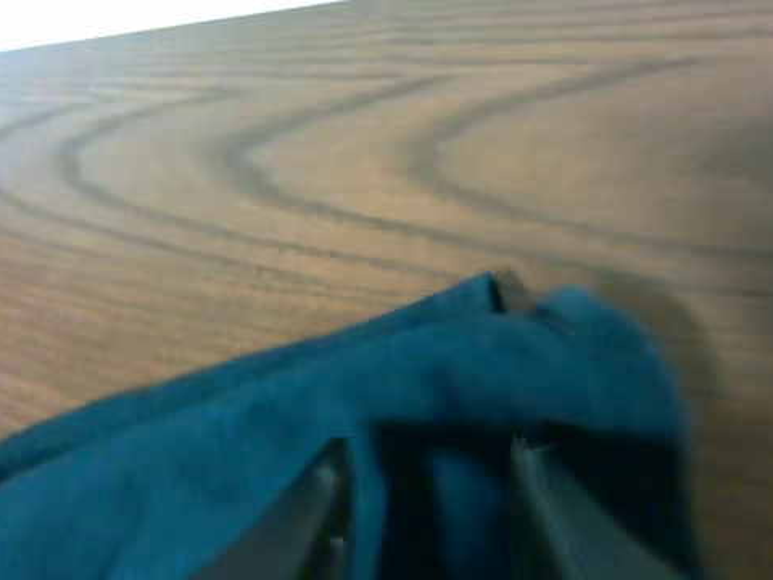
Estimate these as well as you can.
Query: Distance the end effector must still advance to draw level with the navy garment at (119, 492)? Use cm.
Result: Looks like 3.9 cm.
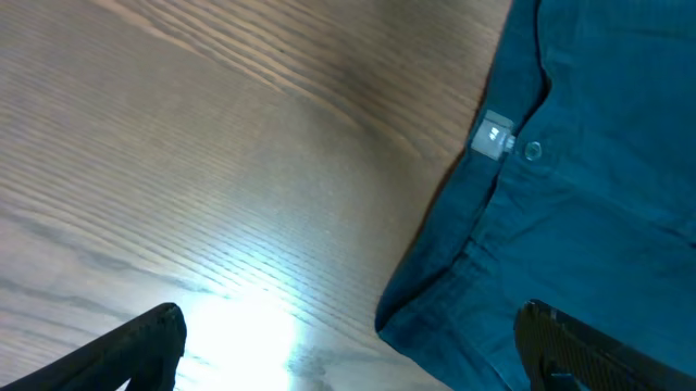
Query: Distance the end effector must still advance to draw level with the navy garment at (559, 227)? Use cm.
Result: Looks like 22.6 cm.
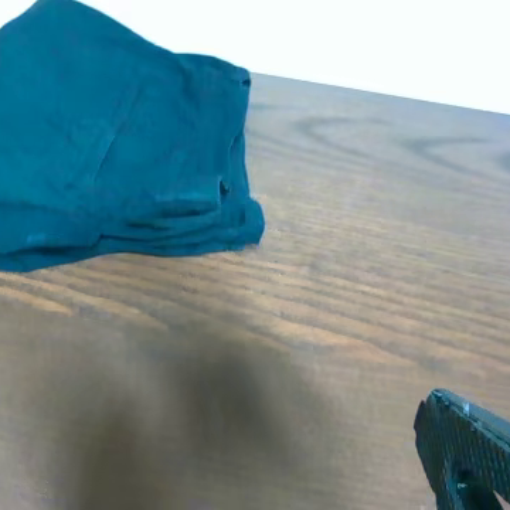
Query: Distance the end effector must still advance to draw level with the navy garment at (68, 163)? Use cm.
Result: Looks like 26.2 cm.
